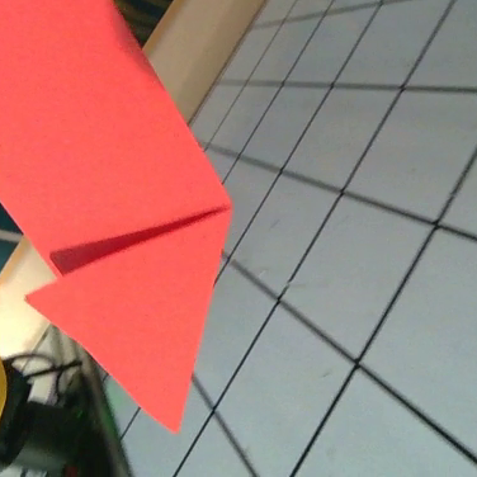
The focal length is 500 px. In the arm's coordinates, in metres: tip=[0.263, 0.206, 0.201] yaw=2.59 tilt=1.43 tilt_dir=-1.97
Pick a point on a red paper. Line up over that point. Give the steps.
Red paper: pixel (71, 122)
Going straight down, the gripper lands: right of the image
Gap right in the image ≈ -0.032 m
Gap up in the image ≈ 0.078 m
Image right, in the arm's axes = (cos(yaw), sin(yaw)) = (cos(2.59), sin(2.59)) = (-0.852, 0.524)
Image up, in the arm's axes = (-sin(yaw), cos(yaw)) = (-0.524, -0.852)
Move = gap right * image right + gap up * image up = -0.032 * (-0.852, 0.524) + 0.078 * (-0.524, -0.852) = (-0.014, -0.083) m
Target = tip + move = (0.263, 0.206) + (-0.014, -0.083) = (0.249, 0.123) m
Length of the move = sqrt((-0.014)^2 + (-0.083)^2) = 0.084 m
Lined up already (within 0.02 m)? 0.084 >= 0.02, so no
